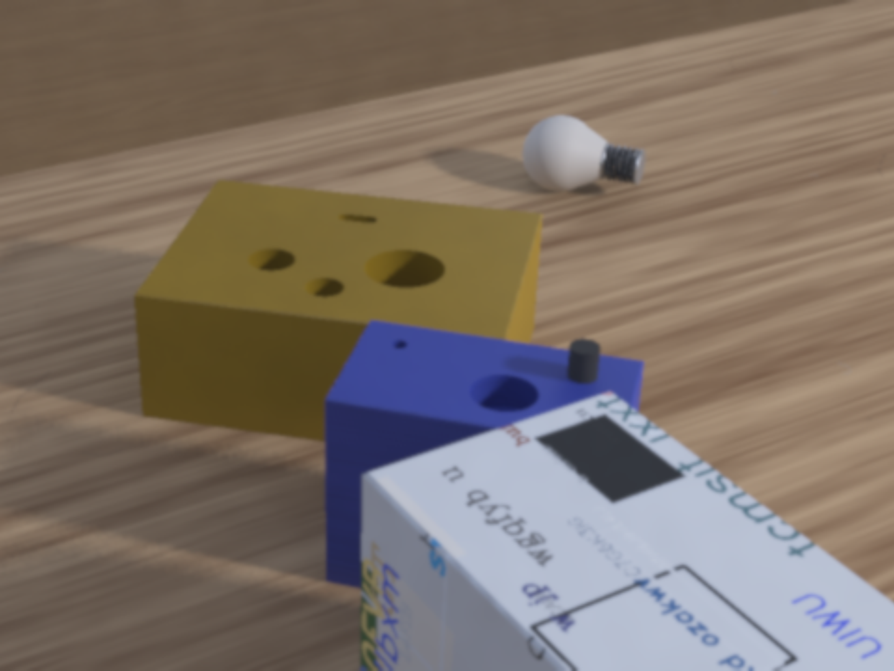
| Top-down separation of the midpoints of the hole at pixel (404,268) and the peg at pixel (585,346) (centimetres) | 9 |
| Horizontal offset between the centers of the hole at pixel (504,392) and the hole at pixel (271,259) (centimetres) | 11 |
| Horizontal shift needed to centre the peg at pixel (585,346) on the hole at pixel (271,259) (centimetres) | 12 |
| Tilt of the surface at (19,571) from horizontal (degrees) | 0 |
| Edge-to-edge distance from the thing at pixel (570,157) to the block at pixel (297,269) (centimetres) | 9 |
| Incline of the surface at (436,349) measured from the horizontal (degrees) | 0 |
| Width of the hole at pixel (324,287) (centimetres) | 1 |
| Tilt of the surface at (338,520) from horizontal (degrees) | 90 |
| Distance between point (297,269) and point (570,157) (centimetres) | 16 |
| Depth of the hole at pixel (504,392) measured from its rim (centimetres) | 1 |
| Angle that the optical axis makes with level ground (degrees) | 30 |
